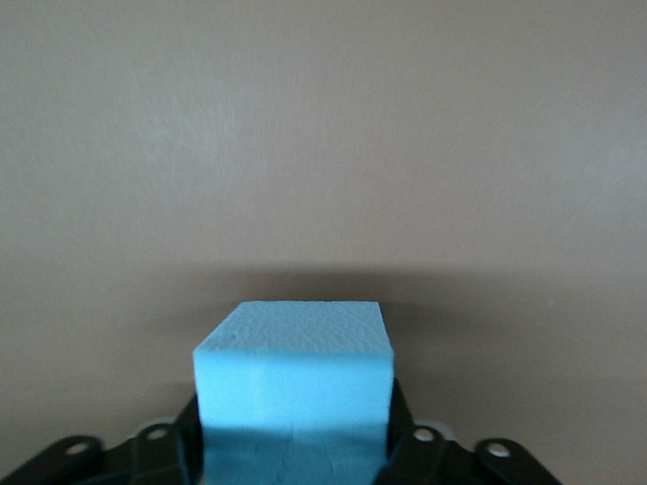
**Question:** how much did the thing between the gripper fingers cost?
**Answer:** i can't tell what it cost from a photo.

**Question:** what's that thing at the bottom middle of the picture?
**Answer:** it's a light blue block that looks like foam.

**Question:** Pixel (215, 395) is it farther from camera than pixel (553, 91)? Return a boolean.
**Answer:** false

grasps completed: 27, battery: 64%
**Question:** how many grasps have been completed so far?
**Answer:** 27 grasps have been completed.

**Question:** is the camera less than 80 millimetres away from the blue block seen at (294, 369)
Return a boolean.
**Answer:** false

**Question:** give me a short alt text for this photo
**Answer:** a light blue block between two black gripper fingers in front of a plain greyish surface.

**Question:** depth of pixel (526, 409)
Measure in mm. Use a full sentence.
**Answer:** Relative to the camera, pixel (526, 409) sits at a depth of 193 millimetres.

